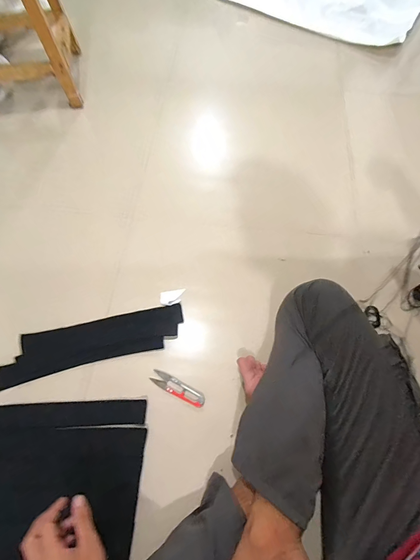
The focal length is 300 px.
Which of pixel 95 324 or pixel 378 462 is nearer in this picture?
pixel 378 462

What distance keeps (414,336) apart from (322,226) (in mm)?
334

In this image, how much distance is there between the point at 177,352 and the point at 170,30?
131.1 cm

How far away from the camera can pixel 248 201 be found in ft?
2.831

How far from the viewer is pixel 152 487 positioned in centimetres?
53.0

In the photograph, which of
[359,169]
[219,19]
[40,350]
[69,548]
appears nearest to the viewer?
[69,548]

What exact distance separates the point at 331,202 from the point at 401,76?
70.2 cm

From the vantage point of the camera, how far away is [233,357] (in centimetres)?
64.1

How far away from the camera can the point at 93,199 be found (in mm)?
837

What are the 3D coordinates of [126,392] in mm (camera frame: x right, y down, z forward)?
(-168, 226, 610)

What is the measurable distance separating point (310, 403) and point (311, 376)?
0.040 metres

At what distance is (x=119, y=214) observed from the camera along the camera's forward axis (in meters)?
0.838

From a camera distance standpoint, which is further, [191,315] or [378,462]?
[191,315]

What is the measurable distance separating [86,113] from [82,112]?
12 millimetres

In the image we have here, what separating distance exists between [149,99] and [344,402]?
116.3 cm

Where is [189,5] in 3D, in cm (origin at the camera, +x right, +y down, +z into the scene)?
(-8.5, -116.5, 128.9)

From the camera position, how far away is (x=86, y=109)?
3.248ft

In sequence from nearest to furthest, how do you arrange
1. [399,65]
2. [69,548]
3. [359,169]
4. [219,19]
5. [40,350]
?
[69,548] → [40,350] → [359,169] → [399,65] → [219,19]

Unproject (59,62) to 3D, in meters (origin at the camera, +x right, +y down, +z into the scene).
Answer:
(-0.421, -0.609, 0.848)

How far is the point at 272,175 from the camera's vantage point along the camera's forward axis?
87.2cm

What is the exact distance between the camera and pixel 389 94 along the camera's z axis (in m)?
1.104

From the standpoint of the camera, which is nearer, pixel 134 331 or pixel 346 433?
pixel 346 433

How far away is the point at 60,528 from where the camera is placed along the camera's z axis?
0.433 meters
